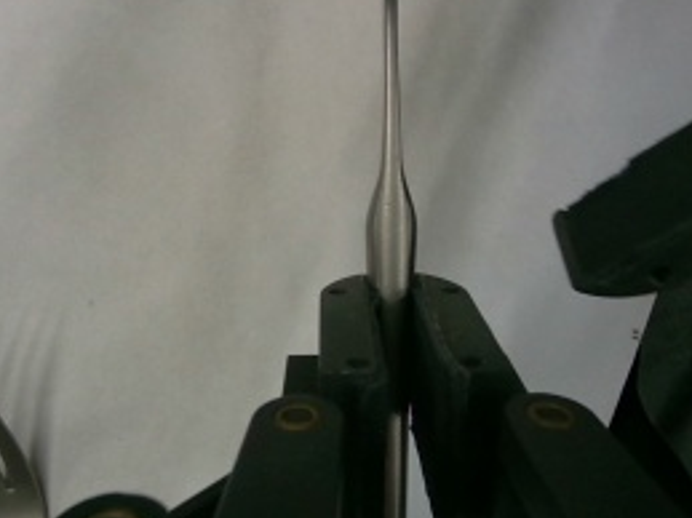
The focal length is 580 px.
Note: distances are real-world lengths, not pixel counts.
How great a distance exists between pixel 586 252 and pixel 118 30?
0.135 metres

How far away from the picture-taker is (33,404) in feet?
0.478

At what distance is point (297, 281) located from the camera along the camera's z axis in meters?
0.157

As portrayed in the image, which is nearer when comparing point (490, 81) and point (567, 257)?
point (567, 257)

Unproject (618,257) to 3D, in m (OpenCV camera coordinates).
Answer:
(0.040, 0.000, 0.084)

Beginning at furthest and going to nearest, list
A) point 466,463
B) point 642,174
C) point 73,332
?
1. point 73,332
2. point 642,174
3. point 466,463

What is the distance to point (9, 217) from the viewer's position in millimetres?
150

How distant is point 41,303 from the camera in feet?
0.488

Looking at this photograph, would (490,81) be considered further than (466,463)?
Yes

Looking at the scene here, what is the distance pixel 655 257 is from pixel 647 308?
0.320 feet

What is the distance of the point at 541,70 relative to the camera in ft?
0.564

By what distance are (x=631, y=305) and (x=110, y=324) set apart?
145mm

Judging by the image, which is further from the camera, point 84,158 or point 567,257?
point 84,158

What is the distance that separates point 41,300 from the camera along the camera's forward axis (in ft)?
0.488

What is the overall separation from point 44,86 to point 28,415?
8.6 centimetres

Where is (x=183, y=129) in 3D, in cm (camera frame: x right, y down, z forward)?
(-4.4, -3.5, 15.8)

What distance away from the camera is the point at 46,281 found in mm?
149

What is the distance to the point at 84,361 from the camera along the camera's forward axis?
148 millimetres

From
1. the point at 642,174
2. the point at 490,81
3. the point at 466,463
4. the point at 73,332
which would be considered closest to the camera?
the point at 466,463

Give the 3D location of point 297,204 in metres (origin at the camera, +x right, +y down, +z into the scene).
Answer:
(-0.013, -0.015, 0.159)

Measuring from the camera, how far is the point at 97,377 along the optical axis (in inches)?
5.84

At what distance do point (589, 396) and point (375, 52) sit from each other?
0.115 meters

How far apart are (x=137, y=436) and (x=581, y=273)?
0.116 metres
